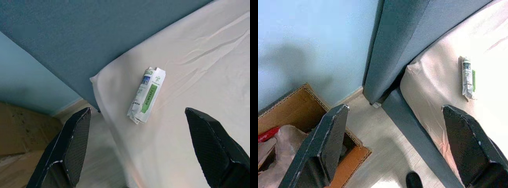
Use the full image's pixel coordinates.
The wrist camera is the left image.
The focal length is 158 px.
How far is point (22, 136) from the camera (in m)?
0.49
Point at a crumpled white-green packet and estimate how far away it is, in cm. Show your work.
Location: (146, 94)
Opposite edges: (134, 122), (158, 67)
Size in the image = √((158 - 134)² + (122 - 67)²) = 60 px
Real size ≈ 14.1 cm
Distance = focal length × real size / size in the image = 158 × 14.1 / 60 = 37.1 cm
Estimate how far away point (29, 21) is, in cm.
25.0
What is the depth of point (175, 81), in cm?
36.9
